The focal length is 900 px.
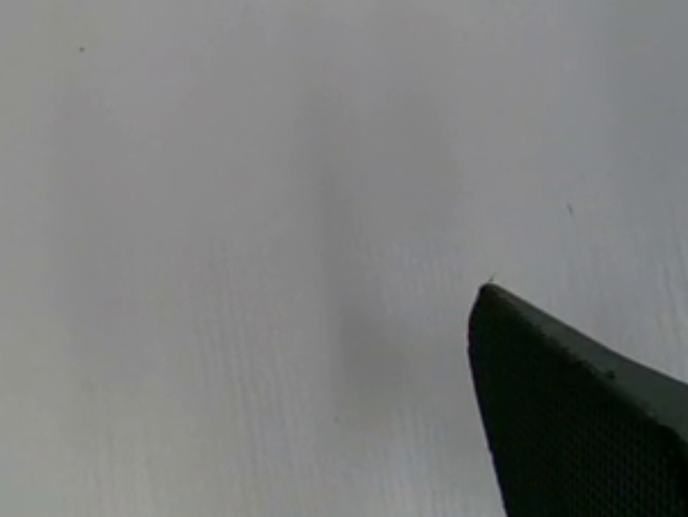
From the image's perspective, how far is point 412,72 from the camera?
340 mm

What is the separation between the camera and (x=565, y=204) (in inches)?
12.81

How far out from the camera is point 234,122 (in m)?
0.35

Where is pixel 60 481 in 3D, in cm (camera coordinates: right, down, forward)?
(-11.6, 9.2, 36.1)

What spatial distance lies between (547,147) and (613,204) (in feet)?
0.10

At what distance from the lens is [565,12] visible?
1.080 feet

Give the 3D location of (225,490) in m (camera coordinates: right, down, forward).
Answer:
(-0.046, 0.089, 0.346)

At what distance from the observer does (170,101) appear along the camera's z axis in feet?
1.18

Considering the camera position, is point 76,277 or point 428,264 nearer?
point 428,264

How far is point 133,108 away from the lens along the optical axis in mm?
364

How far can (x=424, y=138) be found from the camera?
337mm

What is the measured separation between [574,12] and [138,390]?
218 millimetres

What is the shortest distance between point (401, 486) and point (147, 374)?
10.7 cm

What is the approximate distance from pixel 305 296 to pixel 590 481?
0.794ft

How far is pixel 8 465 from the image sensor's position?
1.204 ft

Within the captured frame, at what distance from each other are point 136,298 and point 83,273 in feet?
0.09

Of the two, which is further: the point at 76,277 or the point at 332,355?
the point at 76,277

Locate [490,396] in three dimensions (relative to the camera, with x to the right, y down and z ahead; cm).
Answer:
(2.2, 2.1, 14.5)

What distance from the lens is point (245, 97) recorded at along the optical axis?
0.35 m
